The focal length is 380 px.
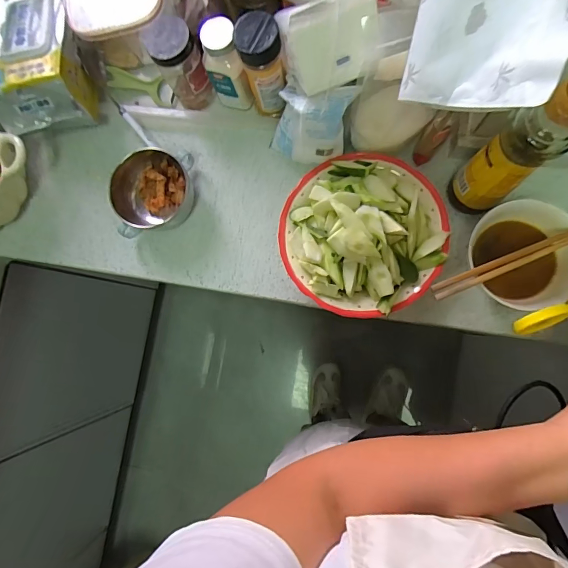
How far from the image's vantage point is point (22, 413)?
30.46 inches

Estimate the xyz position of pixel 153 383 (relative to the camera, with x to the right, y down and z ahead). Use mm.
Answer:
(-470, 361, 1359)

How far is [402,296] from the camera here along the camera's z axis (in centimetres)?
46.6

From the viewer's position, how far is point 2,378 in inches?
27.60

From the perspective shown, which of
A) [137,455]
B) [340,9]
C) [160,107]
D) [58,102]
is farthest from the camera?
[137,455]

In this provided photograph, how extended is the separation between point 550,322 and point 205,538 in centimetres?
36.9

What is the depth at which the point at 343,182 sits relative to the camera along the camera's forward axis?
0.473m

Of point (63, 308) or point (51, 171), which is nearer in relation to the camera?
point (51, 171)

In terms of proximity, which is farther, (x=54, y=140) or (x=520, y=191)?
(x=54, y=140)

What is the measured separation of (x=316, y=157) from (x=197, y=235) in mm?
204

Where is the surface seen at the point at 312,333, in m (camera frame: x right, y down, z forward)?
(0.104, 0.181, 1.370)

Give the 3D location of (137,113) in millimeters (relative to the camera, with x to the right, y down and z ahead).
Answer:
(-218, -255, 562)

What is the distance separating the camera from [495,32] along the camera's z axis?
0.287m

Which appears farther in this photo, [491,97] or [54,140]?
[54,140]

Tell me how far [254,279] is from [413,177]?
0.819ft

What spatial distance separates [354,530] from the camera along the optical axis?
0.243m

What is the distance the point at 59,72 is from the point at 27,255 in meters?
0.268

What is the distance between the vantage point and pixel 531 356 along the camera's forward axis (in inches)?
28.02

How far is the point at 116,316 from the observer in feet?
3.634

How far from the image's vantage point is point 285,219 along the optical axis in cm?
49.3

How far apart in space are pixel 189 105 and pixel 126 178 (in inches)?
5.88

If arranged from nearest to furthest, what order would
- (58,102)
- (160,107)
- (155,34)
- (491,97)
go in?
(491,97), (155,34), (58,102), (160,107)

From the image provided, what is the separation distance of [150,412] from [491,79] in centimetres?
138.0
